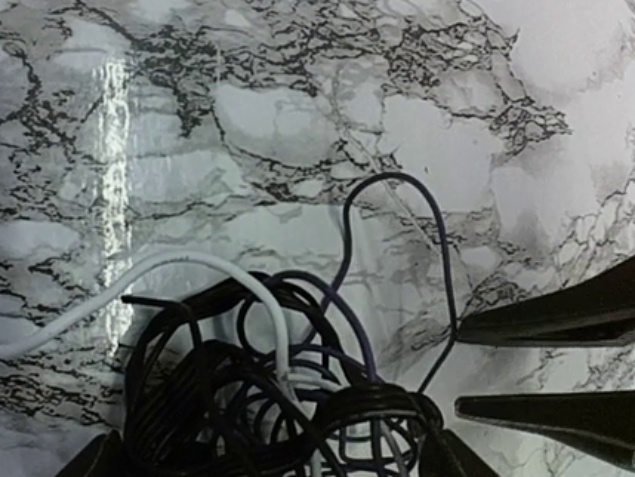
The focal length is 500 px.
Question: Quick one: the surface at (329, 211) nearer the lens than the surface at (492, 255)?
1. Yes
2. No
Answer: 1

Question: Quick one: the surface at (370, 116) nearer the lens than the surface at (355, 462)?
1. No
2. Yes
Answer: 1

Question: Quick one: the surface at (256, 271) nearer the lens than the surface at (24, 328)?
1. Yes
2. No
Answer: 2

Question: How far is the surface at (620, 52) from where the picture was taken?
1. 6.0 in
2. 3.4 in
3. 10.8 in
4. 1.9 in
Answer: 3

Question: how far between the surface at (329, 211) and the surface at (492, 255)
1. 3.1 in
2. 2.2 in
3. 4.3 in
Answer: 1

